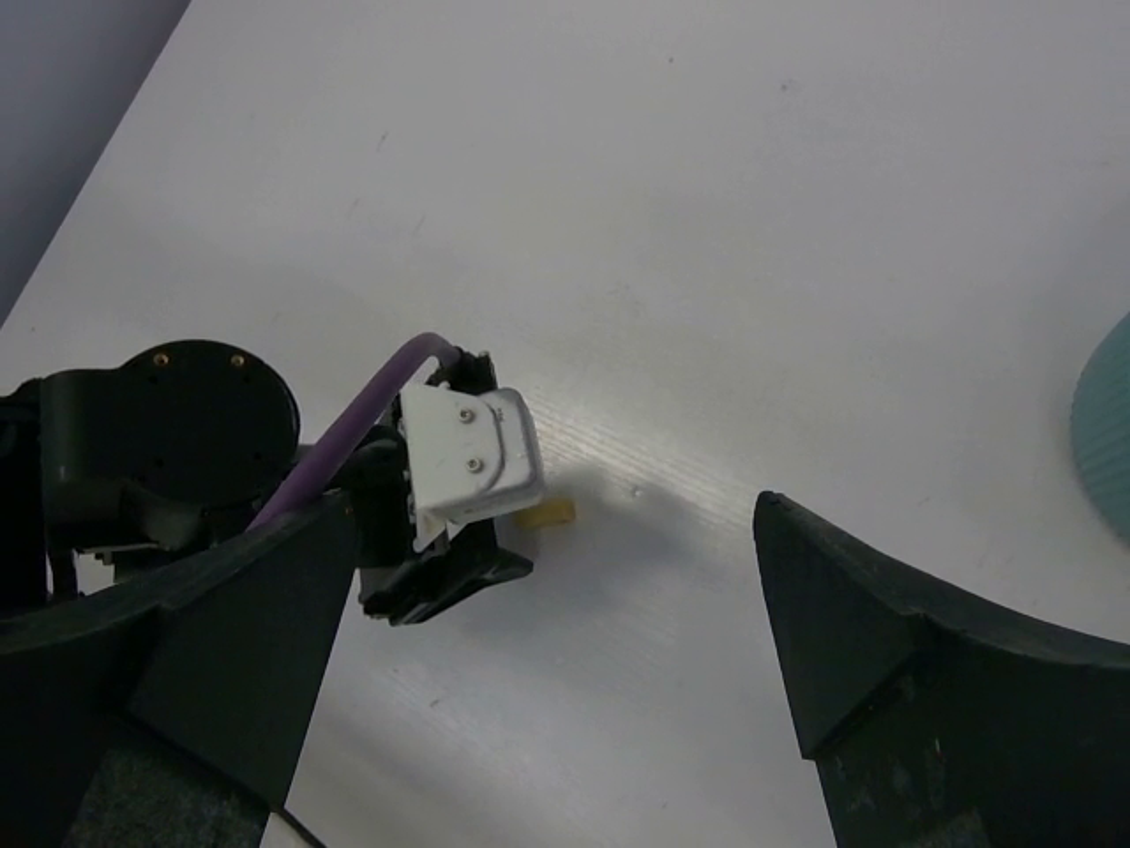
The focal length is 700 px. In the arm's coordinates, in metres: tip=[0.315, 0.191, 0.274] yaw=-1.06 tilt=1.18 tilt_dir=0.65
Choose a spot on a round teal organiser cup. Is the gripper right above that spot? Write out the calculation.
Round teal organiser cup: at (1100, 410)
Spot straight below the gripper: (721, 577)
Gap right in the picture ~ 0.173 m
Gap up in the picture ~ 0.063 m
Picture right, in the arm's axes = (cos(yaw), sin(yaw)) = (cos(-1.06), sin(-1.06)) = (0.489, -0.872)
Picture up, in the arm's axes = (-sin(yaw), cos(yaw)) = (0.872, 0.489)
Move = gap right * picture right + gap up * picture up = 0.173 * (0.489, -0.872) + 0.063 * (0.872, 0.489) = (0.140, -0.120) m
Goal = tip + move = (0.315, 0.191) + (0.140, -0.120) = (0.455, 0.071) m
Length of the move = sqrt(0.140**2 + (-0.120)**2) = 0.184 m
Lined up (within 0.02 m)? 0.184 >= 0.02, so no
